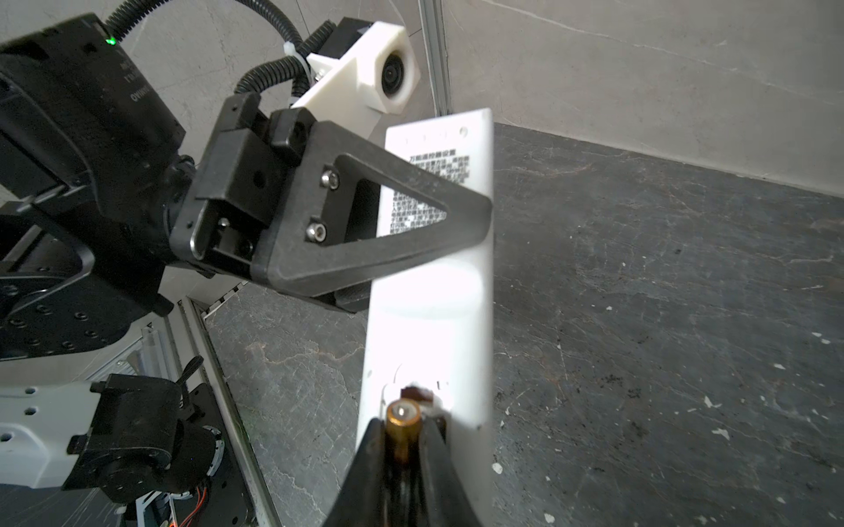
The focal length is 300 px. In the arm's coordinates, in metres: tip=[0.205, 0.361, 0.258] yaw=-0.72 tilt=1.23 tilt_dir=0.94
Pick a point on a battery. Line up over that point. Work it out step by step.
Battery: at (401, 417)
Going straight down, the gripper lands at: (400, 432)
Gap right in the picture ≈ 0.005 m
Gap up in the picture ≈ -0.001 m
Picture right, in the arm's axes = (cos(yaw), sin(yaw)) = (cos(-0.72), sin(-0.72)) = (0.752, -0.659)
Picture up, in the arm's axes = (-sin(yaw), cos(yaw)) = (0.659, 0.752)
Move = gap right × picture right + gap up × picture up = 0.005 × (0.752, -0.659) + (-0.001) × (0.659, 0.752) = (0.003, -0.004) m
New position = tip + move = (0.205, 0.361) + (0.003, -0.004) = (0.208, 0.357) m
Length of the move = √(0.003² + (-0.004)²) = 0.005 m
Already lined up (within 0.02 m)? 0.005 < 0.02, so yes
